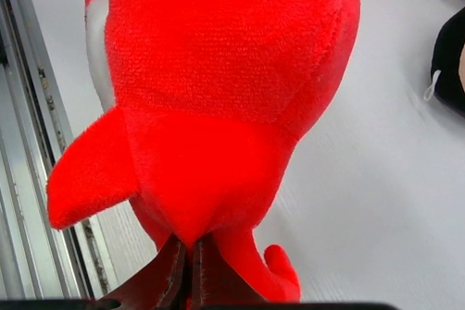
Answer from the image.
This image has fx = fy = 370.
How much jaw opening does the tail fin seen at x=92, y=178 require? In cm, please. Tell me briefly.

Side to side, the width of the tail fin seen at x=92, y=178 is about 3.1 cm.

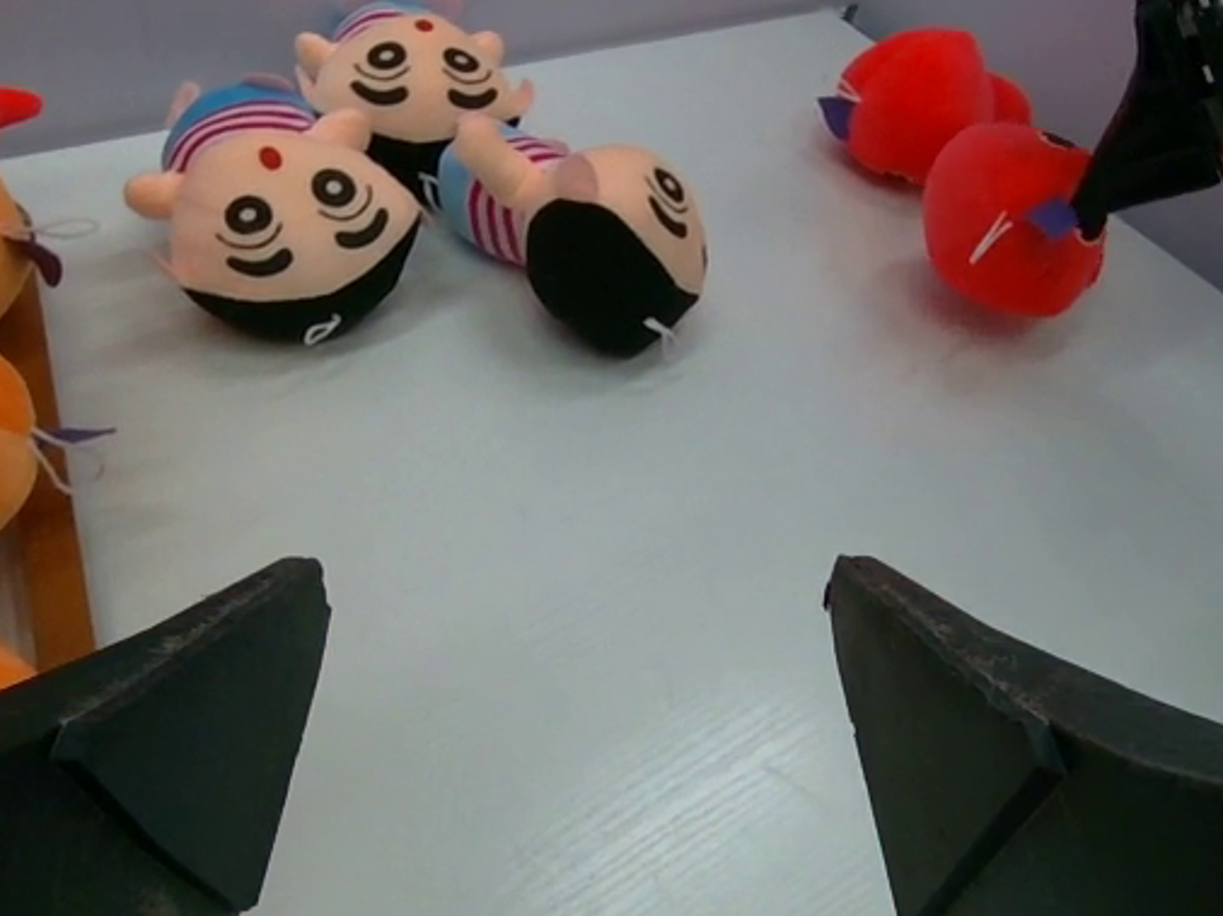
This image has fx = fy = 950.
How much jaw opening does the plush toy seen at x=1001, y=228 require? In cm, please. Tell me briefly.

Side to side, the width of the plush toy seen at x=1001, y=228 is about 9.0 cm.

